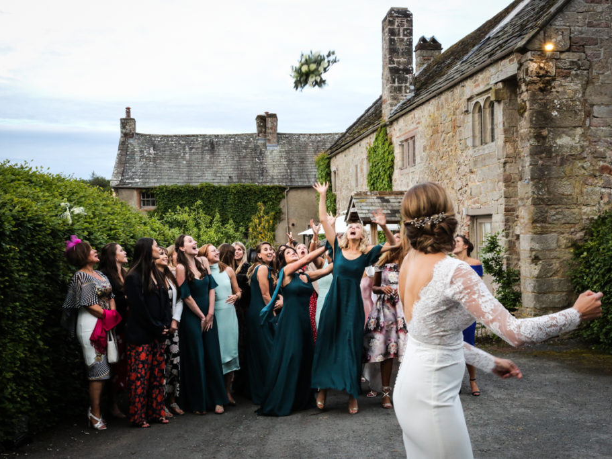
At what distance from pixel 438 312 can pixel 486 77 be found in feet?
35.7

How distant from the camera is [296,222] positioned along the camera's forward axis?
3612cm

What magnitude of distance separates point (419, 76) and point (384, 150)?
126 inches

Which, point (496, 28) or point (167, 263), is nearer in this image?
point (167, 263)

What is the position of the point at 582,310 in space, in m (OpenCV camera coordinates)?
(1.22, 0.36, 2.62)

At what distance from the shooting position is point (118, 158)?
121 ft

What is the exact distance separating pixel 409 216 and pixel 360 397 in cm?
507

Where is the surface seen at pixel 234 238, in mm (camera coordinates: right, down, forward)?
(-3916, 476, 32953)

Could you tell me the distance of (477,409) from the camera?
6.69 meters

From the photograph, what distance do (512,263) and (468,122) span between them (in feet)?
11.6

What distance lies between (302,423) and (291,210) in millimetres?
30051

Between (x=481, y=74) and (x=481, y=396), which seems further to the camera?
(x=481, y=74)

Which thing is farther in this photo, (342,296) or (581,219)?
(581,219)

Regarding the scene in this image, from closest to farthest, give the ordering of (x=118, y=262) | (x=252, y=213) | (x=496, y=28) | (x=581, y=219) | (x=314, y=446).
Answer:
(x=314, y=446) < (x=118, y=262) < (x=581, y=219) < (x=496, y=28) < (x=252, y=213)

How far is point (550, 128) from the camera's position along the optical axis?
10875 millimetres

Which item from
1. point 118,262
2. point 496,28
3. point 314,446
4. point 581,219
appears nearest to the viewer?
point 314,446

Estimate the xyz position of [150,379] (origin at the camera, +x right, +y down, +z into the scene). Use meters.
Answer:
(-1.69, 1.62, 6.56)

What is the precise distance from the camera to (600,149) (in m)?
11.1

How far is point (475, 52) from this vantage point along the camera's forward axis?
15240 millimetres

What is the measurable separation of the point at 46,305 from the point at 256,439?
2451 millimetres

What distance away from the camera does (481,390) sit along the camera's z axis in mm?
7552

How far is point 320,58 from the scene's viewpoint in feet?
56.2

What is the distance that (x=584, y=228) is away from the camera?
11068 mm
